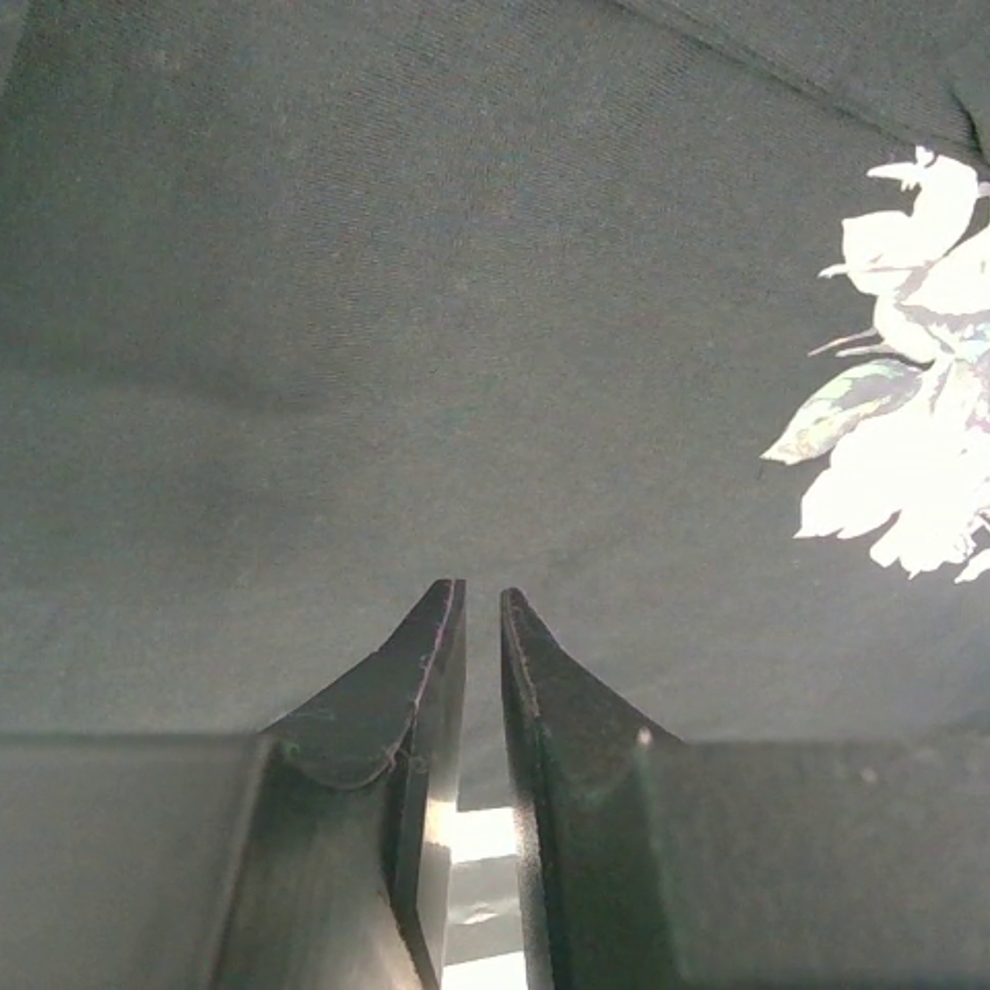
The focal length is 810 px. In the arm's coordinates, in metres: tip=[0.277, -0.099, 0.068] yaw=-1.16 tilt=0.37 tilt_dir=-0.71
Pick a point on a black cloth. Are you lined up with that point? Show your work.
Black cloth: pixel (333, 304)
Going straight down, the gripper lands at: (407, 443)
Error right in the picture: about -0.013 m
Error up in the picture: about 0.038 m
Picture right, in the arm's axes = (cos(yaw), sin(yaw)) = (cos(-1.16), sin(-1.16)) = (0.399, -0.917)
Picture up, in the arm's axes = (-sin(yaw), cos(yaw)) = (0.917, 0.399)
Move = error right * picture right + error up * picture up = -0.013 * (0.399, -0.917) + 0.038 * (0.917, 0.399) = (0.030, 0.027) m
New position = tip + move = (0.277, -0.099) + (0.030, 0.027) = (0.307, -0.072) m
Distance to move = sqrt(0.030^2 + 0.027^2) = 0.040 m
Lined up (within 0.02 m)? 0.040 >= 0.02, so no
